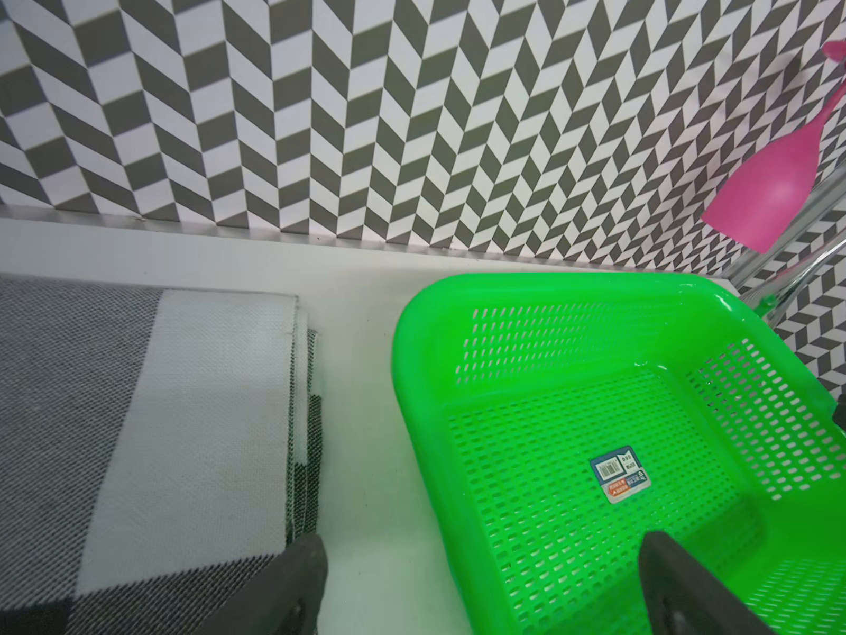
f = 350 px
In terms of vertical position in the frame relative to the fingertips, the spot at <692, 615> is further down.
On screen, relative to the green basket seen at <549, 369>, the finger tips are lower.
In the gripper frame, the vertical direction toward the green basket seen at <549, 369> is down.
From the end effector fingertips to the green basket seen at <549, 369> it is 26 centimeters.
